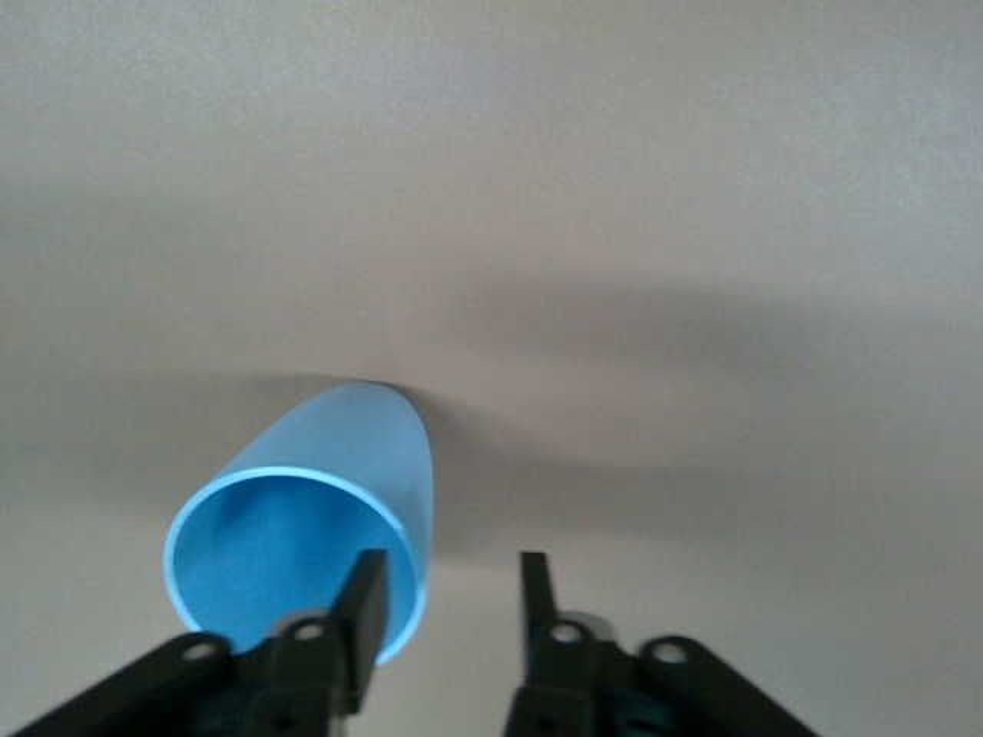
**Is the blue cup inside 7cm of the manipulator's finger tips?
[A] No
[B] Yes**
[A]

